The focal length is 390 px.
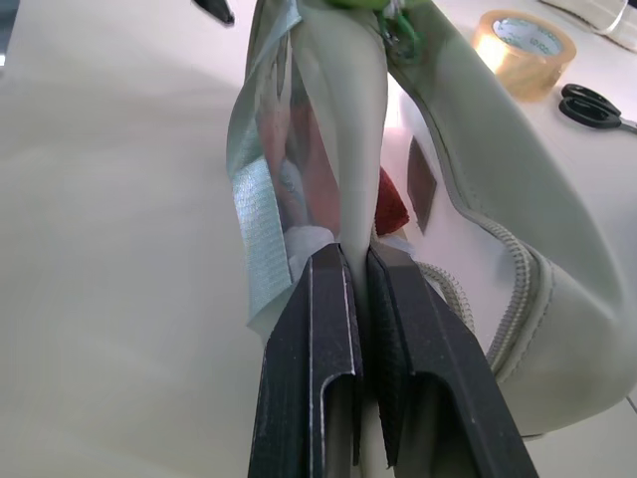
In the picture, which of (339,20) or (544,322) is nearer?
(544,322)

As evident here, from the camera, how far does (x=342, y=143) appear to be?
0.102 metres

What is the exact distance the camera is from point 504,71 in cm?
40.9

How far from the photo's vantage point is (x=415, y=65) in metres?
0.137

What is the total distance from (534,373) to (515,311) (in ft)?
0.049

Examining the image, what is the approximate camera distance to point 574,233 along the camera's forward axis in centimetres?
10.2

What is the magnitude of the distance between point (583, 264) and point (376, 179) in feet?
0.183

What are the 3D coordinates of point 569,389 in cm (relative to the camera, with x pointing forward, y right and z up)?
(8.5, 5.6, -3.3)

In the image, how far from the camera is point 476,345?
61 millimetres

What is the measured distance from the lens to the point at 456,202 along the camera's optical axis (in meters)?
0.123

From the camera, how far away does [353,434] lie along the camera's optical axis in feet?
0.201

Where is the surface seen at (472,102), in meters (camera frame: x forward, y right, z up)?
(0.127, 0.051, 0.044)

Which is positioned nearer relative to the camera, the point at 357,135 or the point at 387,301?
the point at 387,301

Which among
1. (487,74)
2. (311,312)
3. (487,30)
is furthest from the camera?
(487,30)

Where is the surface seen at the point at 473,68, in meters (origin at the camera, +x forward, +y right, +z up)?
(0.132, 0.054, 0.057)

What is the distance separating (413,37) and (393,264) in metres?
0.100

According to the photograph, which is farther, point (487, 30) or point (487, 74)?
point (487, 30)

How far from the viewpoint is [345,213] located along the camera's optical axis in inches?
3.62

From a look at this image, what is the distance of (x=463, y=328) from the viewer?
6.3 cm

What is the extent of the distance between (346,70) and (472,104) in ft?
0.145

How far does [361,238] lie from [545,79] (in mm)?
425

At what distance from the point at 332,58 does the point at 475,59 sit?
0.054 metres

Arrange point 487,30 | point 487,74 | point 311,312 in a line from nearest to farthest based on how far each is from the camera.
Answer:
point 311,312 → point 487,74 → point 487,30
